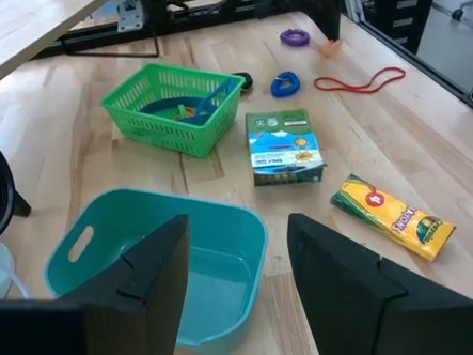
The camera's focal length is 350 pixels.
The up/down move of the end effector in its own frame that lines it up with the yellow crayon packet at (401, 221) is 8.9cm down.
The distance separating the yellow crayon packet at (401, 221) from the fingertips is 24.0cm.
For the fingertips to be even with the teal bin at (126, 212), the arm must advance 18.0cm.
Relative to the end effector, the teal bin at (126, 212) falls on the left.
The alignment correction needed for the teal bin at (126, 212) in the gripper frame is 8.5cm left and 8.9cm down.
